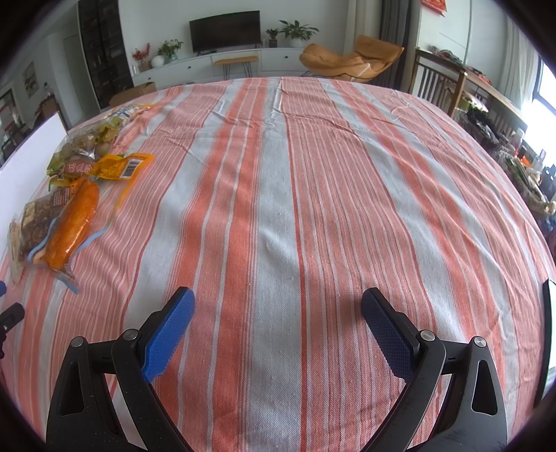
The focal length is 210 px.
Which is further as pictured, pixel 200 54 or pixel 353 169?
pixel 200 54

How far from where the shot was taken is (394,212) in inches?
6.19

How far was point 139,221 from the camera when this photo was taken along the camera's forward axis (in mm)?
158

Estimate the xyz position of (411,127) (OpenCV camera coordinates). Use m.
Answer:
(0.220, -0.165, 0.266)

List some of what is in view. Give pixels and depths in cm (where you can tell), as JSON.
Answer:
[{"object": "yellow packet", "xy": [116, 167], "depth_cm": 19.6}, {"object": "sausage pack", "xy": [71, 226]}, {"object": "cloth", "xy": [313, 208], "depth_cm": 16.1}]

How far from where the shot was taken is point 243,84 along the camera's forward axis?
1.251 feet

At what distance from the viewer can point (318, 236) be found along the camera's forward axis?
14.6cm

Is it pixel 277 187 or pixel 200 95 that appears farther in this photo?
pixel 200 95

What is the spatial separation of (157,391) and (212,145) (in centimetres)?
23.2

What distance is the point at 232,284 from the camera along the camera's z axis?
0.412ft

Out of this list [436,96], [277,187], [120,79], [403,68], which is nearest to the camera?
[277,187]

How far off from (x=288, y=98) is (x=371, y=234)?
283 mm

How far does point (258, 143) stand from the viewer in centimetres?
22.0

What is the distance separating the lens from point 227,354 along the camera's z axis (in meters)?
0.100

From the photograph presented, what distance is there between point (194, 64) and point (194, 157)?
2825 millimetres

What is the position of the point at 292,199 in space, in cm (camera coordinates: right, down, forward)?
(1.4, -2.4, 16.7)

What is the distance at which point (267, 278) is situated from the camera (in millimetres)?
128

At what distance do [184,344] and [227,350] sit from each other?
0.085 feet
